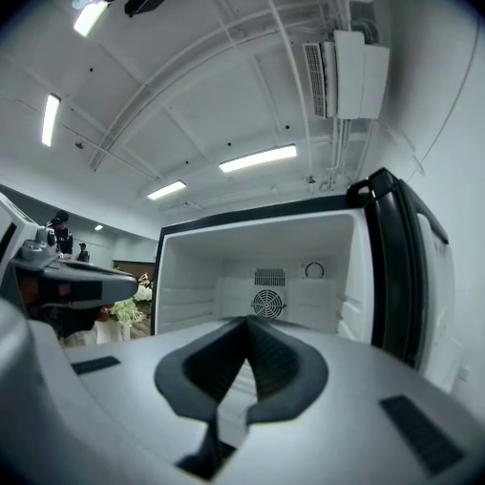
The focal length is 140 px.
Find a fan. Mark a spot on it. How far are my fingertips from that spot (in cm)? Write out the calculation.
Where the fingertips would meet: at (239, 310), depth ≈ 10.7 cm
Fan: at (268, 303), depth ≈ 36.6 cm
Ahead = object depth - fingertip depth = 36.6 - 10.7 = 25.9 cm
Right of the fingertips ≈ 6.1 cm
Down from the fingertips ≈ 10.9 cm
Total distance = sqrt(ahead^2 + right^2 + down^2) = sqrt(25.9^2 + 6.1^2 + 10.9^2) = 28.8 cm
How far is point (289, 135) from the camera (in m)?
2.055
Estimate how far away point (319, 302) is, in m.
0.313
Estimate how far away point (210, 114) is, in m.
1.752
